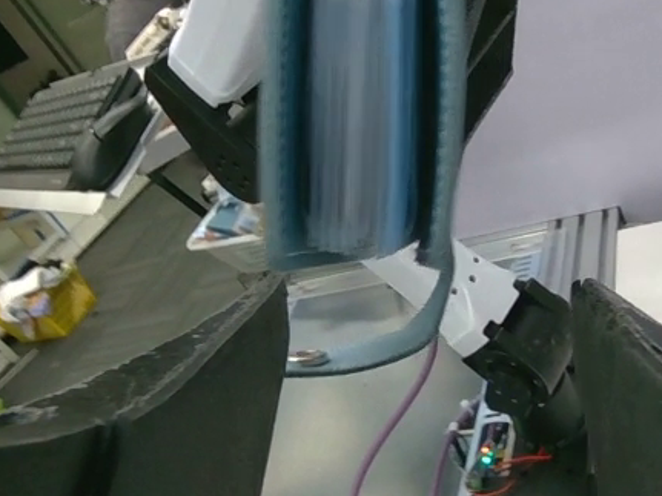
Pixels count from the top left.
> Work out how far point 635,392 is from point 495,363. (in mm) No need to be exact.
414 millimetres
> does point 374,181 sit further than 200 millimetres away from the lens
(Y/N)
N
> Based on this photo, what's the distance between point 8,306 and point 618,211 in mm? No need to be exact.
3316 millimetres
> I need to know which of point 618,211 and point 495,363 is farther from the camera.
point 618,211
